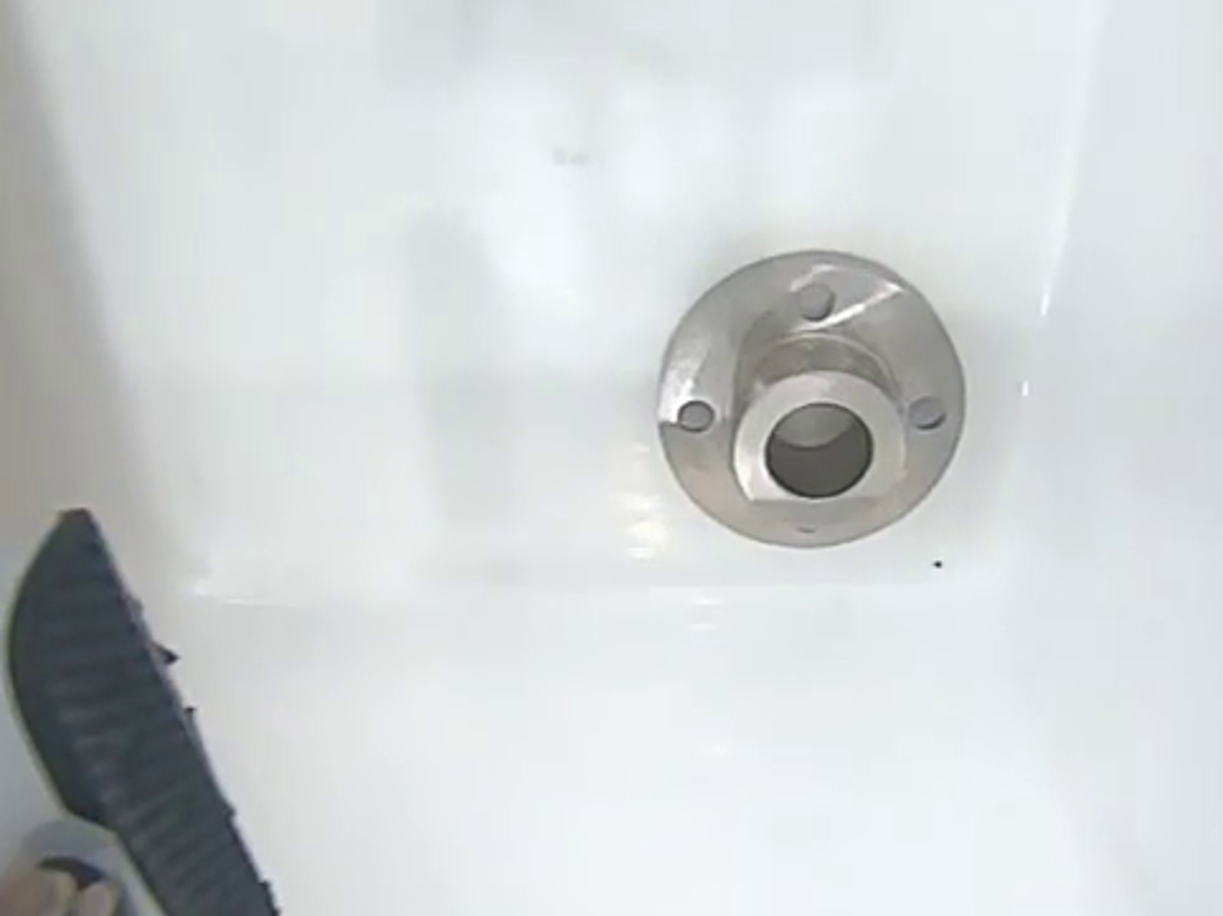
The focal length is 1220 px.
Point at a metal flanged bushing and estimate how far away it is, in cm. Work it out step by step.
Pixel: (810, 386)
Edge pixels: (658, 399), (962, 399)
Apparent span = 962 − 658 = 304 px
Real span ≈ 5.4 cm
Depth = focal length × real span ÷ apparent span = 1220 × 5.4 ÷ 304 = 21.7 cm
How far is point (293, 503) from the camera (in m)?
0.234
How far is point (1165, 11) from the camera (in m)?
0.167
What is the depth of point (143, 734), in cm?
9.8
